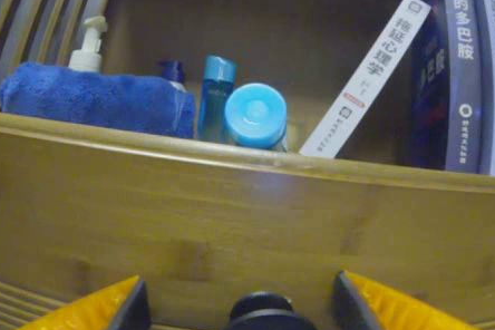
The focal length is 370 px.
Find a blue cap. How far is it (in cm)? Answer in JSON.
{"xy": [255, 110], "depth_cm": 17.2}
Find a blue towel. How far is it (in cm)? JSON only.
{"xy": [47, 91], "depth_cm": 25.0}
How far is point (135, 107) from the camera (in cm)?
28.5
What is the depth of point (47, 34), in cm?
37.1
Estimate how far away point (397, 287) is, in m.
0.151
